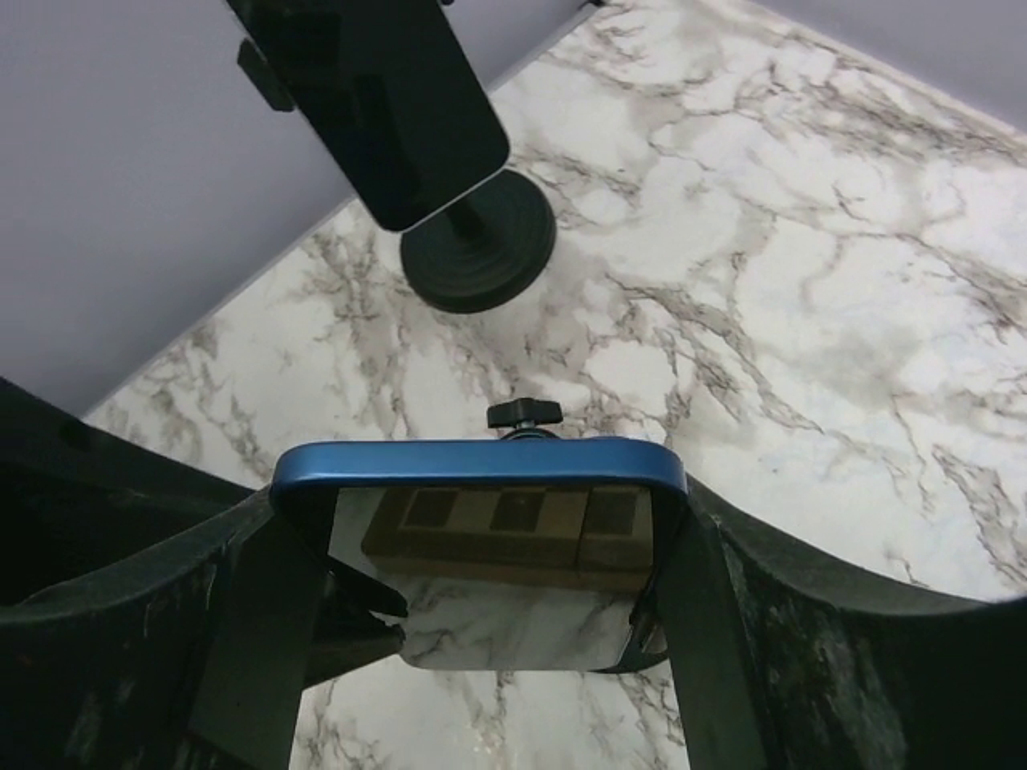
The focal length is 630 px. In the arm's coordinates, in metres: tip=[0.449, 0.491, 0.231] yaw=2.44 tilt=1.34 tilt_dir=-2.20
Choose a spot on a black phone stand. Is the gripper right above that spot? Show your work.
Black phone stand: at (478, 252)
Spot straight below the gripper: (620, 593)
Gap right in the image ~ -0.074 m
Gap up in the image ~ 0.219 m
Image right, in the arm's axes = (cos(yaw), sin(yaw)) = (cos(2.44), sin(2.44)) = (-0.764, 0.645)
Image up, in the arm's axes = (-sin(yaw), cos(yaw)) = (-0.645, -0.764)
Move = gap right * image right + gap up * image up = -0.074 * (-0.764, 0.645) + 0.219 * (-0.645, -0.764) = (-0.085, -0.215) m
Target = tip + move = (0.449, 0.491) + (-0.085, -0.215) = (0.364, 0.276) m
Distance to move = sqrt((-0.085)**2 + (-0.215)**2) = 0.231 m
Lined up (within 0.02 m)? 0.231 >= 0.02, so no
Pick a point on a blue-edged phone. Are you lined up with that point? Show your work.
Blue-edged phone: at (507, 552)
Spot straight below the gripper: (620, 593)
Gap right in the image ~ 0.007 m (as if seen from straight overhead; perspective puts the point's pixel left of the landing spot)
Gap up in the image ~ -0.022 m (as if seen from straight overhead; perspective puts the point's pixel above the landing spot)
Image right, in the arm's axes = (cos(yaw), sin(yaw)) = (cos(2.44), sin(2.44)) = (-0.764, 0.645)
Image up, in the arm's axes = (-sin(yaw), cos(yaw)) = (-0.645, -0.764)
Move = gap right * image right + gap up * image up = 0.007 * (-0.764, 0.645) + (-0.022) * (-0.645, -0.764) = (0.009, 0.021) m
Target = tip + move = (0.449, 0.491) + (0.009, 0.021) = (0.458, 0.512) m
Distance to move = sqrt(0.009**2 + 0.021**2) = 0.023 m
Lined up (within 0.02 m)? 0.023 >= 0.02, so no
